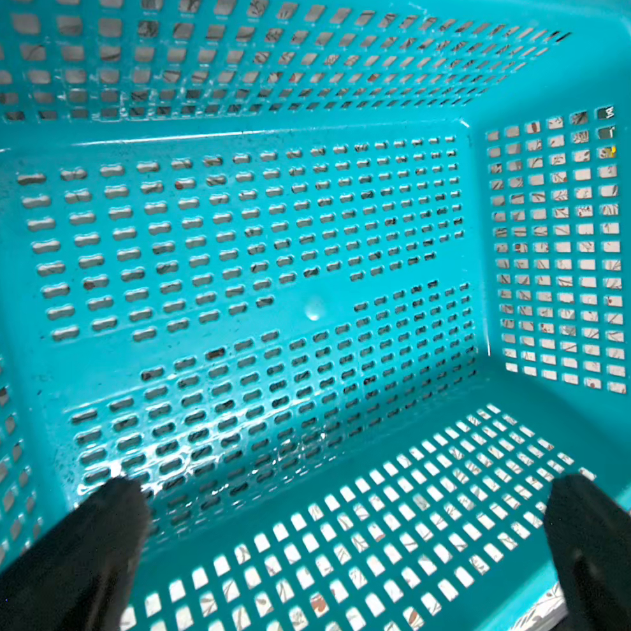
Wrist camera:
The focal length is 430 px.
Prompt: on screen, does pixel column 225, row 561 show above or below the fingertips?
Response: below

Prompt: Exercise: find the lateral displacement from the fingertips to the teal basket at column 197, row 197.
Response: left by 2.8 in

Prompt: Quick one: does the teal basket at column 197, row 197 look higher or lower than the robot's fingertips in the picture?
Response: higher

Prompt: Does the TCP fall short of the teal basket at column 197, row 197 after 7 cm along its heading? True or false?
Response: true

